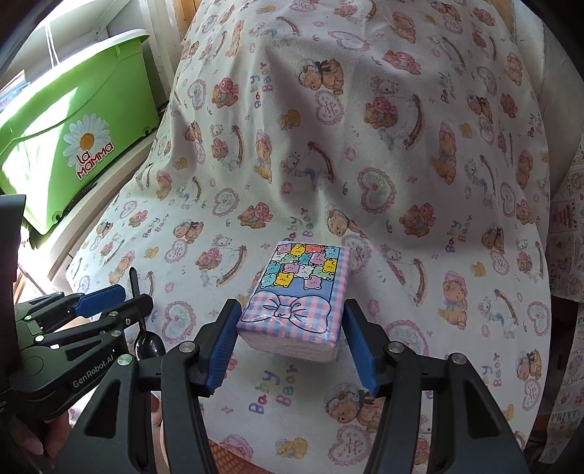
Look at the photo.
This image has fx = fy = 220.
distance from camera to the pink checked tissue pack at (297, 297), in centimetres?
Looks like 11 centimetres.
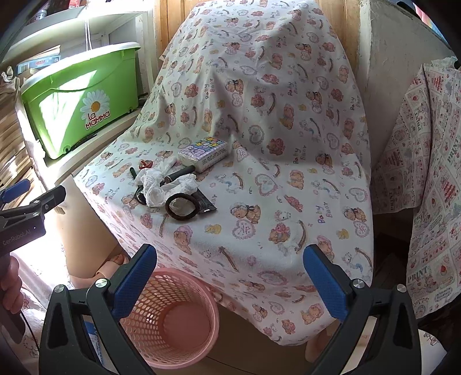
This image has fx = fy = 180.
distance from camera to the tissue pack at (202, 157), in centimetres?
Looks like 26 centimetres.
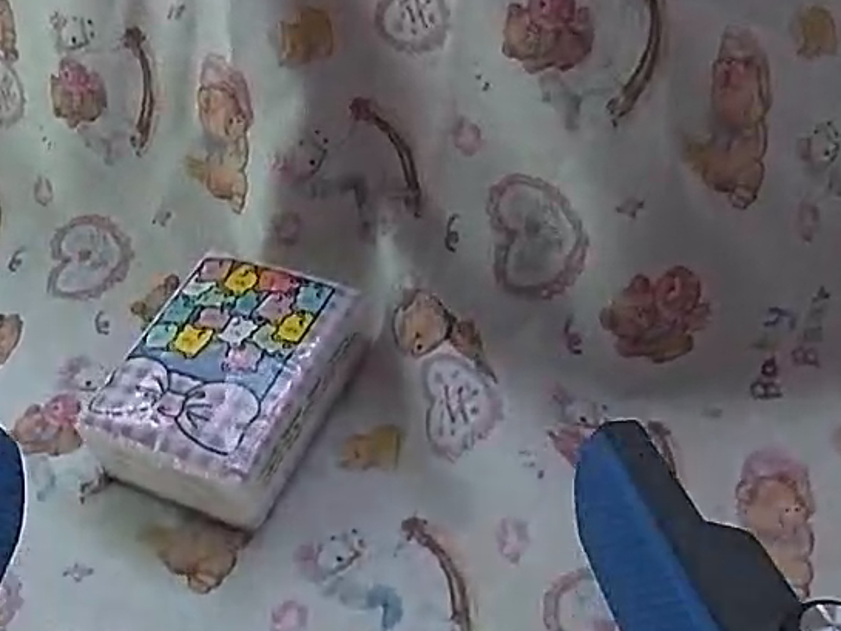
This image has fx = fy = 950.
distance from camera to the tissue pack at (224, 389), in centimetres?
Looks like 24 centimetres.
